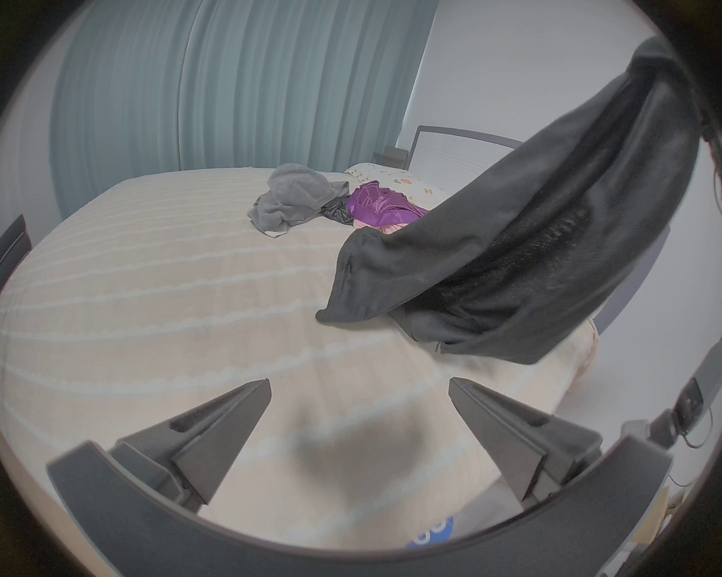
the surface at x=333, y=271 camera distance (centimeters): 32.7
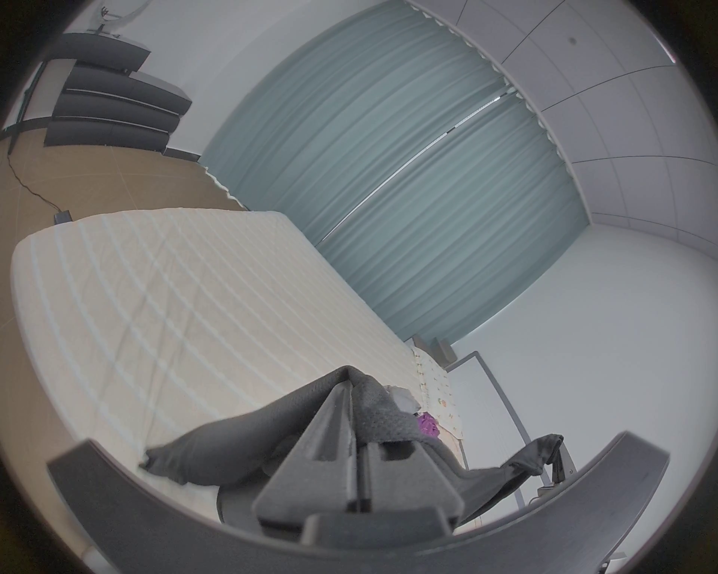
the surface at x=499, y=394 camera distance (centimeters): 110.9
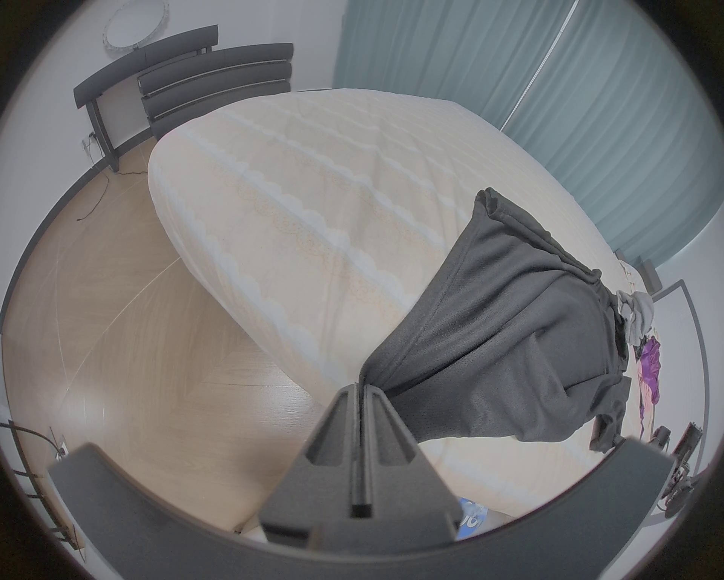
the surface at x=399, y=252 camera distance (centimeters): 16.3
